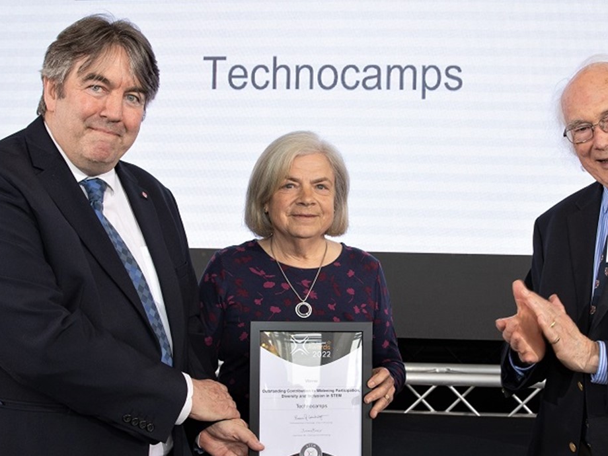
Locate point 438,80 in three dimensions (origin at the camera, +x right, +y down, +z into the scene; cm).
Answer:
(70, -76, 404)

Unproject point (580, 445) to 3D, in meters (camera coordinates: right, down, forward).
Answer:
(0.76, 0.59, 2.12)

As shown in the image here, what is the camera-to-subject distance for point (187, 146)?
4198mm

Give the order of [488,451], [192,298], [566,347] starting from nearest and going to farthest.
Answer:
[566,347] → [192,298] → [488,451]

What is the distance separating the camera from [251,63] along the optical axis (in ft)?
13.6

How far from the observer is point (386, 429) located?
3.69 meters

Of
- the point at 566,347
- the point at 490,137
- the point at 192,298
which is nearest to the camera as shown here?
the point at 566,347

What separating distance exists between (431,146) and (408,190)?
0.26m

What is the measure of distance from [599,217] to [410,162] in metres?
1.84

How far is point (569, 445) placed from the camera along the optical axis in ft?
7.01

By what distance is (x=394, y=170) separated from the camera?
406 cm

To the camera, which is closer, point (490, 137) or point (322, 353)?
point (322, 353)

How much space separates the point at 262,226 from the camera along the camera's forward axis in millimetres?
2678

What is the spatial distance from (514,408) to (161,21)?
2.97m

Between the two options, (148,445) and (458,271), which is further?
(458,271)

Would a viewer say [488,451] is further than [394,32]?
No

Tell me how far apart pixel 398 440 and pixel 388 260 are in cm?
98

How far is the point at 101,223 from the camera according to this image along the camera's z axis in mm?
1989

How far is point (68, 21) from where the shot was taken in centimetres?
430

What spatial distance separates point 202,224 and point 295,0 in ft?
4.20

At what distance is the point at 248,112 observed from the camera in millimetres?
4156

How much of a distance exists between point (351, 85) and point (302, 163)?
160 cm

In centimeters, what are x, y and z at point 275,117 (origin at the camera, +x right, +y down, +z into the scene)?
(-15, -58, 414)
